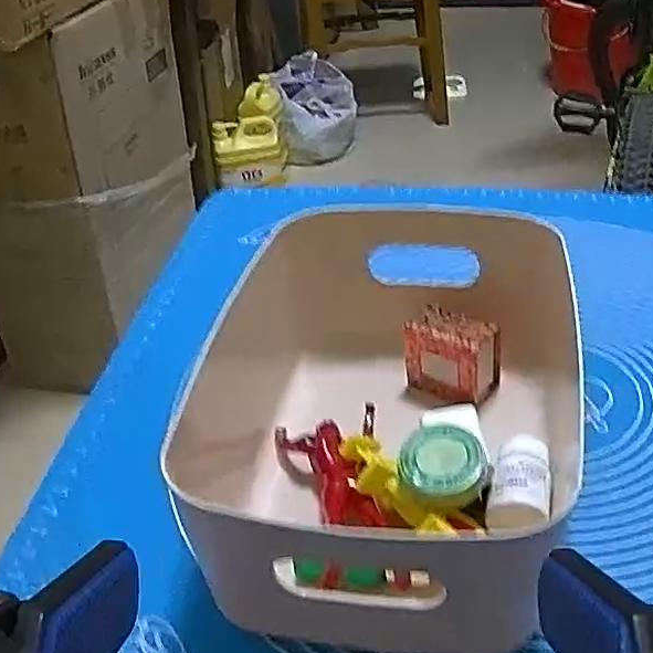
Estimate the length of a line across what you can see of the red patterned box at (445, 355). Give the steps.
Real span ≈ 6.8 cm
Opposite edges: (403, 355), (498, 355)
Span in the image = 498 - 403 = 95 px
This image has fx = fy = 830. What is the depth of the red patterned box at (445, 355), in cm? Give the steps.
Distance from the camera = focal length · real span / span in the image = 830 · 6.8 / 95 = 59.4 cm
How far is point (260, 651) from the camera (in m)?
0.43
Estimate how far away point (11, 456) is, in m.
1.25
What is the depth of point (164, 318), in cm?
70.4
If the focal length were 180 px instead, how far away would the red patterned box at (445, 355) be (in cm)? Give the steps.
Distance from the camera = focal length · real span / span in the image = 180 · 6.8 / 95 = 12.9 cm
